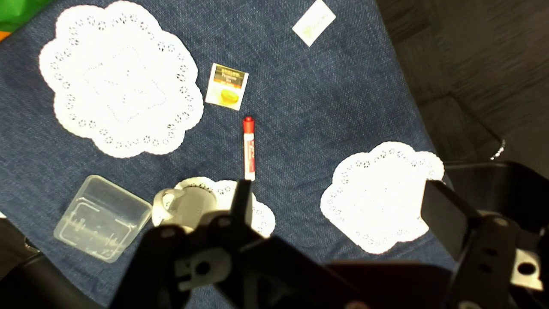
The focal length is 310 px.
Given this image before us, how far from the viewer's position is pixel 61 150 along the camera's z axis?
1.799 feet

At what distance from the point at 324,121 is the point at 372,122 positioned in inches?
3.37

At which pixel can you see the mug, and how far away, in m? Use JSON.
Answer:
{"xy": [193, 206], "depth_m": 0.528}

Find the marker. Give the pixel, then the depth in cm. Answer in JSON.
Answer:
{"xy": [249, 149], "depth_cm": 55.1}

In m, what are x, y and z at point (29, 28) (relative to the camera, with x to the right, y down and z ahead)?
(-0.361, -0.184, 0.460)

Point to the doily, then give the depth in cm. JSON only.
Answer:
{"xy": [264, 218], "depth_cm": 63.2}

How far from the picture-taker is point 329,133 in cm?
55.7

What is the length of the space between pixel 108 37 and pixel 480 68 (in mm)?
1418

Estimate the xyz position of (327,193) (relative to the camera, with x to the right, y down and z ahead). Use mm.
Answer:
(97, 74, 613)

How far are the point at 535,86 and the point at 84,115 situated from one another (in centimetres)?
169.3

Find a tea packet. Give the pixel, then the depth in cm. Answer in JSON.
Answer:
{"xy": [227, 86], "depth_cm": 51.0}

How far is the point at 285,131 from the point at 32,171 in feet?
1.504

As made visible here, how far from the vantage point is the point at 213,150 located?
56.0 cm

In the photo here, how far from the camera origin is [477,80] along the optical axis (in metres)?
1.354

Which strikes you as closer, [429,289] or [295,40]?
[429,289]

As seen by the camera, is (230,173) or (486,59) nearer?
(230,173)

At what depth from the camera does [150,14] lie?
1.505 ft

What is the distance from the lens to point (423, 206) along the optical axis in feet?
0.522

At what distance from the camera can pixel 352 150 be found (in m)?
0.575

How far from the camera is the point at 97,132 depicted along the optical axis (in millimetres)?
535

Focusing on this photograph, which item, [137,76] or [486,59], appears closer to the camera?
[137,76]
